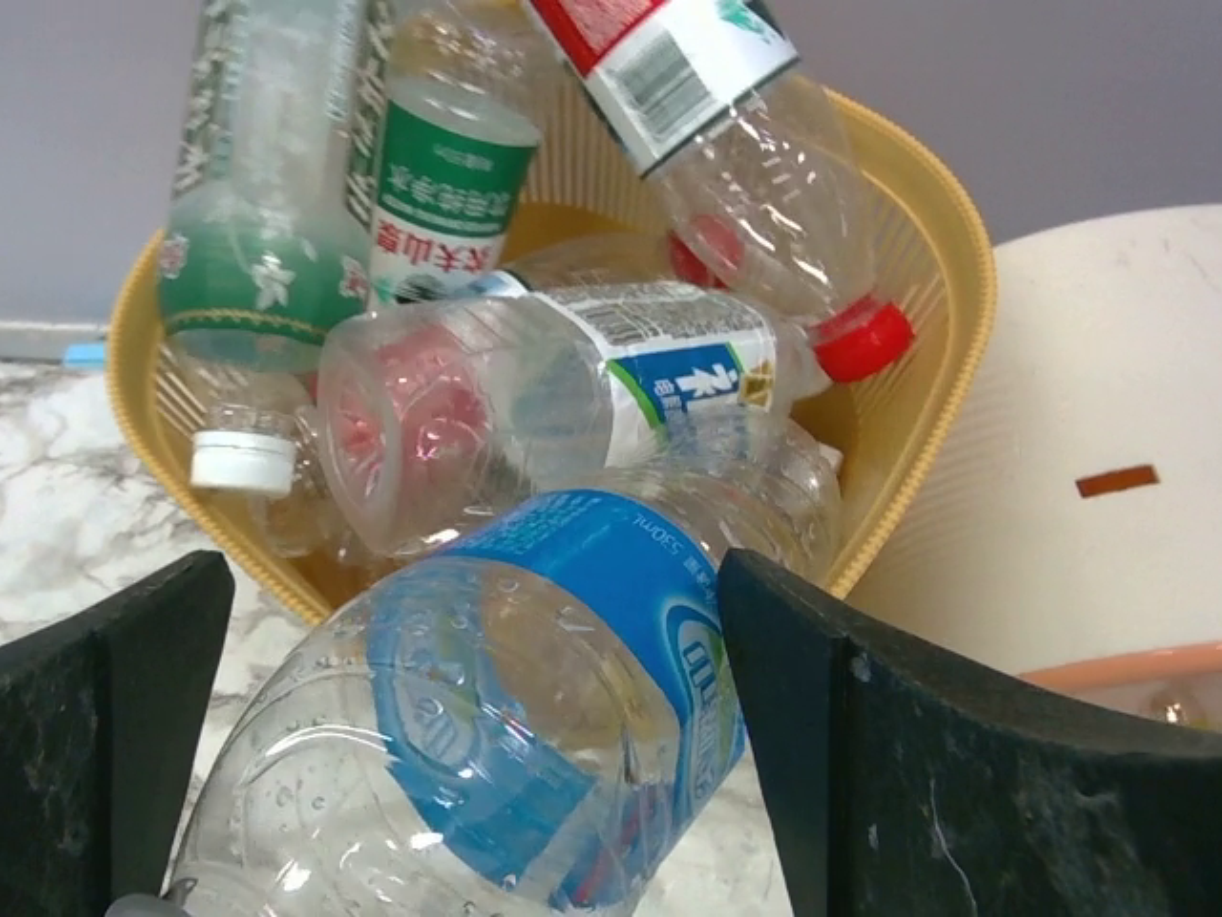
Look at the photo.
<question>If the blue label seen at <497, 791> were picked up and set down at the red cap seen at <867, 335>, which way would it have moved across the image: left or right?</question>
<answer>right</answer>
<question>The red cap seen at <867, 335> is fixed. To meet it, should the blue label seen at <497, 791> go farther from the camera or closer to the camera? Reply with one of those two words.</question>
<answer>farther</answer>
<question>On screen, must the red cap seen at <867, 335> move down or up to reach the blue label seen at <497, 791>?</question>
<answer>down</answer>
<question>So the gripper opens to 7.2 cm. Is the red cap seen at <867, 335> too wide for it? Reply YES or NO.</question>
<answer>NO</answer>
